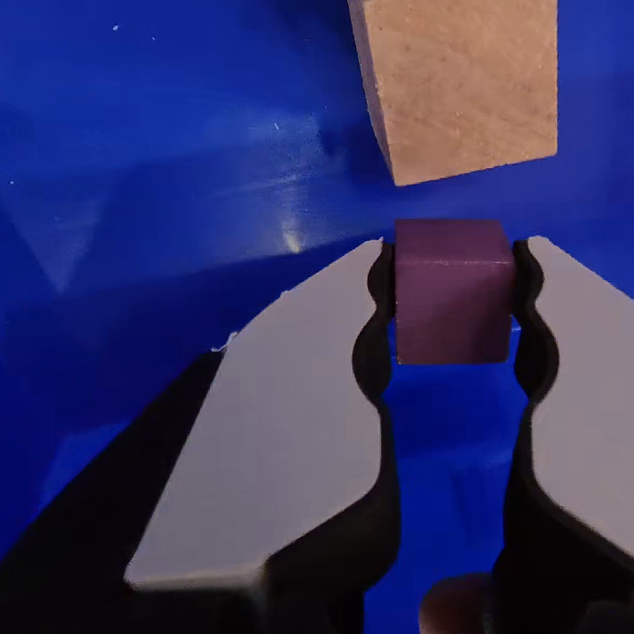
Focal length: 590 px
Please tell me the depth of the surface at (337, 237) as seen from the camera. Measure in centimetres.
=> The surface at (337, 237) sits about 18.6 centimetres away.
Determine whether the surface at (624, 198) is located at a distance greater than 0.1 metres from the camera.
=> Yes
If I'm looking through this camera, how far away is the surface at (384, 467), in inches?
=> I'd estimate 2.9 inches.
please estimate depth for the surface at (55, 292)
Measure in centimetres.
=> That's 19.7 centimetres.
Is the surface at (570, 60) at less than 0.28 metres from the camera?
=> Yes
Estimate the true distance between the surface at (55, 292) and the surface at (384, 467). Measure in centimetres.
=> About 14.9 centimetres apart.
